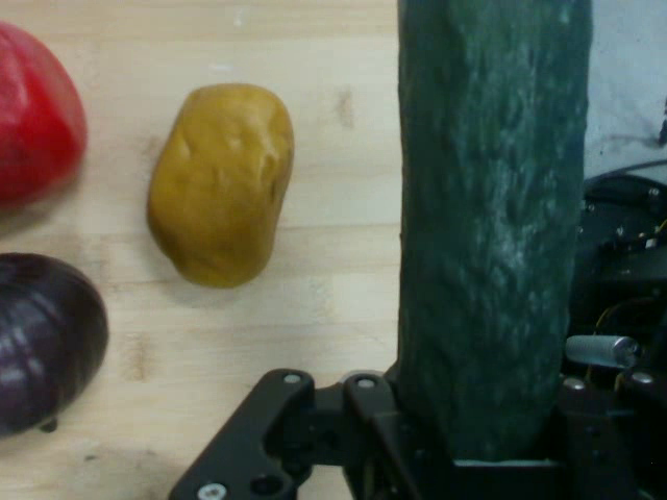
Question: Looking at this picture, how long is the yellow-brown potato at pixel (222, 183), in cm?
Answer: 9.1 cm

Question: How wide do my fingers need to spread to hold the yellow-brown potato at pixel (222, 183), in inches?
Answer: 2.3 in

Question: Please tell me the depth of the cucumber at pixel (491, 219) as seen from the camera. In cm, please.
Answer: 10.6 cm

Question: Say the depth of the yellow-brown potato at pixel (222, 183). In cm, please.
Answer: 26.7 cm

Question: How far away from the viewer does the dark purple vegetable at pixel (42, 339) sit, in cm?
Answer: 24.0 cm

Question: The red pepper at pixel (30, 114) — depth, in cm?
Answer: 26.0 cm

